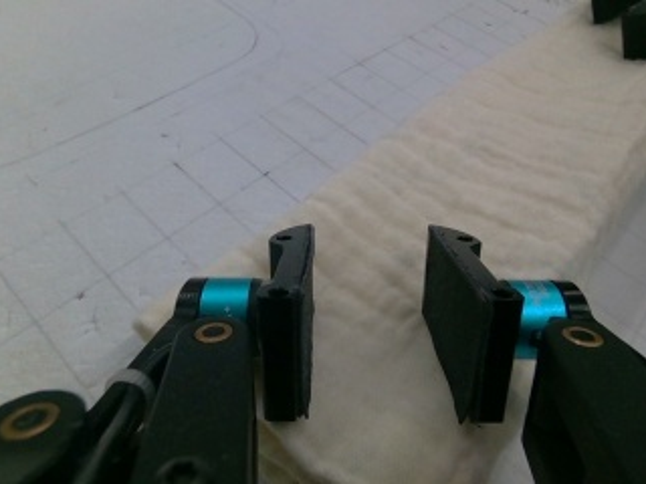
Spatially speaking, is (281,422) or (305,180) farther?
(305,180)

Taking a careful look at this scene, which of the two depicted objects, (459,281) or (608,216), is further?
(608,216)

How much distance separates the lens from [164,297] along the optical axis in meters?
0.116

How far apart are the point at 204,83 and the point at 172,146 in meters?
0.038

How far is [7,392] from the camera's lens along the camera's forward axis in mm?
102

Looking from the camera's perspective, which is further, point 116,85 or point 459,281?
point 116,85

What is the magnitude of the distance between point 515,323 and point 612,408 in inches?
0.79

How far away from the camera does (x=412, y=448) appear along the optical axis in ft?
0.280

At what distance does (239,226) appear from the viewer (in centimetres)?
13.7

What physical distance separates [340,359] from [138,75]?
0.479 ft

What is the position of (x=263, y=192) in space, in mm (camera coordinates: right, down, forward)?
(-20, -17, 147)

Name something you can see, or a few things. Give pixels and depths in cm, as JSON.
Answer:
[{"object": "cloth", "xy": [505, 152], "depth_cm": 17.2}]

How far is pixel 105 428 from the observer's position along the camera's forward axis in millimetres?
57

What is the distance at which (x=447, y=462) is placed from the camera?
0.085 metres

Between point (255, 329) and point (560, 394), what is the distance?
49mm

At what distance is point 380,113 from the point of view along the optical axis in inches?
7.04

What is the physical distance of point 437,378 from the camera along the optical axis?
0.309 ft

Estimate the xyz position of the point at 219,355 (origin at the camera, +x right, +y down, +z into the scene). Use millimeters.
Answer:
(-15, 16, 63)
